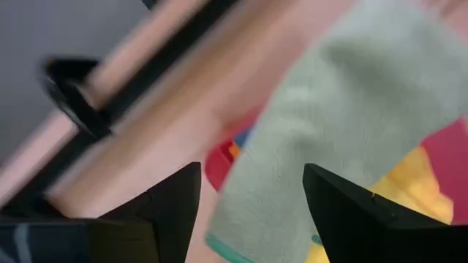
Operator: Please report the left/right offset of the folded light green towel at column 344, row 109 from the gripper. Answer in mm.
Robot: right: 85 mm
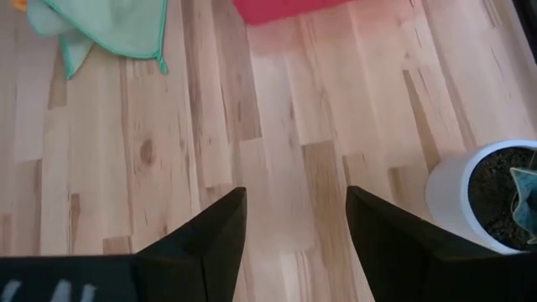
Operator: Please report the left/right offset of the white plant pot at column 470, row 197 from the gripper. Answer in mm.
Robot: right: 157 mm
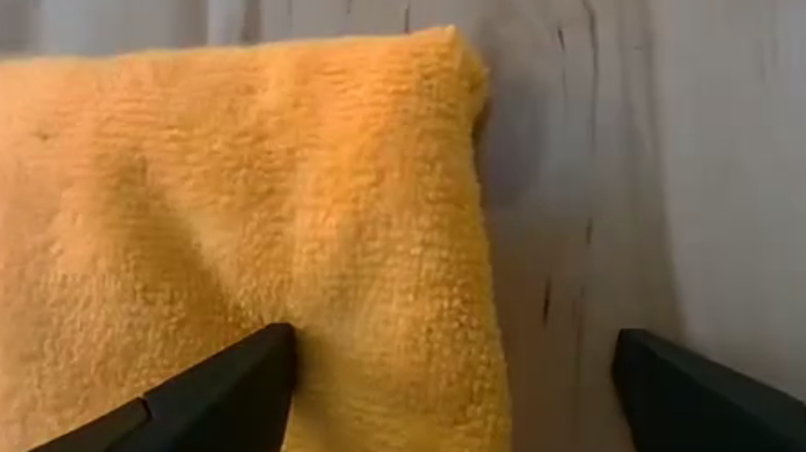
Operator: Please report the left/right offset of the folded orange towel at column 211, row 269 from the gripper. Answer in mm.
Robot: left: 49 mm
